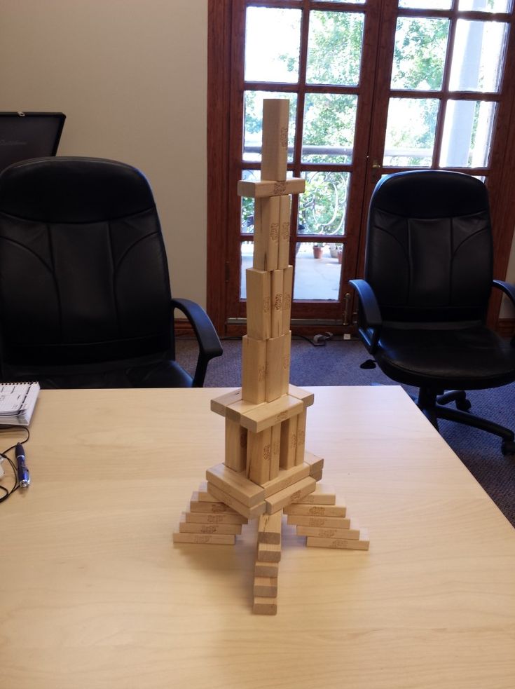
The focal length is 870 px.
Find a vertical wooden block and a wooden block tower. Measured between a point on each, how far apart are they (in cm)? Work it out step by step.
Vertical wooden block: pixel (275, 138), depth ≈ 84.2 cm
Wooden block tower: pixel (268, 404), depth ≈ 88.6 cm
Difference across the image ≈ 25.9 cm
Depth difference = 88.6 - 84.2 = 4.4 cm
Total distance = √(difference across the image² + depth difference²) = √(25.9² + 4.4²) = 26.3 cm
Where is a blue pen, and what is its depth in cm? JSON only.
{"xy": [22, 466], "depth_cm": 98.6}
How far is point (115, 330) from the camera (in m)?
1.435
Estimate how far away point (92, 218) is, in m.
1.392
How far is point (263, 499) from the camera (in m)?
0.882
